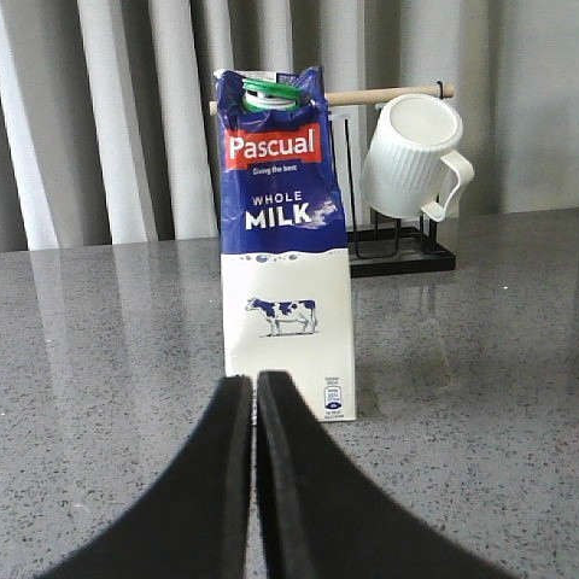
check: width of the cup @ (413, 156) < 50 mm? no
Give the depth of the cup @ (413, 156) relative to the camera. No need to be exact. 533 mm
